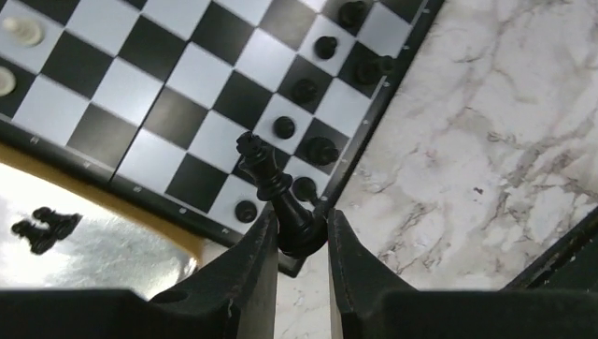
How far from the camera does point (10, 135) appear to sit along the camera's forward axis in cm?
25.0

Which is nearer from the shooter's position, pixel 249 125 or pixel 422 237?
pixel 249 125

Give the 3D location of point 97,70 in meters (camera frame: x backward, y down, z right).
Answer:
(-0.255, -0.061, -0.124)

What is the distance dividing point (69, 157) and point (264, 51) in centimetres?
14.0

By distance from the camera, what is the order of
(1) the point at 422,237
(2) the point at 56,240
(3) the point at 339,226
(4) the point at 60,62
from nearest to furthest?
(3) the point at 339,226 < (4) the point at 60,62 < (2) the point at 56,240 < (1) the point at 422,237

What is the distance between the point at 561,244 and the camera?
14.37 inches

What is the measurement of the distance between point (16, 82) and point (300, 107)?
172 millimetres

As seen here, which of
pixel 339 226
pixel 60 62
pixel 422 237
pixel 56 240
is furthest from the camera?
pixel 422 237

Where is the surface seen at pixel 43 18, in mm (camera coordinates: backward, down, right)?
(-246, -89, -151)

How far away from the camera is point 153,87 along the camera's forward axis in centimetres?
26.3

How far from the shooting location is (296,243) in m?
0.136

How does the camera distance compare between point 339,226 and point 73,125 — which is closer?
point 339,226

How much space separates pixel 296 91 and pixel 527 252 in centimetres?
25.9

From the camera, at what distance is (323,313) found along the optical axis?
0.321 meters

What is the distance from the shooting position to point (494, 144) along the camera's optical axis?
0.338 metres

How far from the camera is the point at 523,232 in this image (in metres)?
0.355

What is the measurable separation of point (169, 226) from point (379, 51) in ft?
0.621

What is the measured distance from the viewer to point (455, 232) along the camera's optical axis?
1.113ft

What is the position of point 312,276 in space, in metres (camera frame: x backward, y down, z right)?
(-0.316, 0.083, 0.011)

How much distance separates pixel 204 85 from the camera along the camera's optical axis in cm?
26.9

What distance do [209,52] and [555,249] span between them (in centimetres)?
34.8

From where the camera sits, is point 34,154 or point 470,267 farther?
point 470,267

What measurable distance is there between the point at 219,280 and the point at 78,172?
0.699ft
